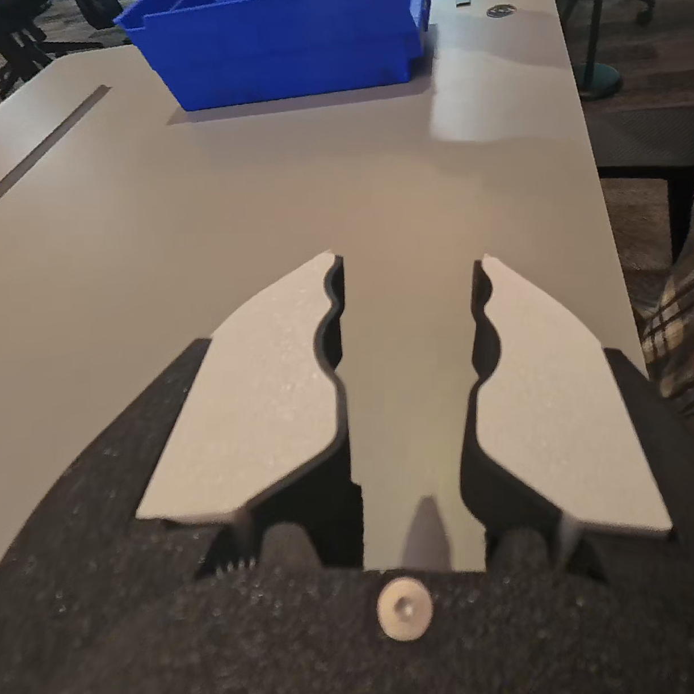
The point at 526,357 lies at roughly 8.6cm from the camera.
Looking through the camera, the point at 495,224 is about 30.5cm away.
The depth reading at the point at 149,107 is 56.2cm.
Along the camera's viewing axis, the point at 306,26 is 41.1cm out.
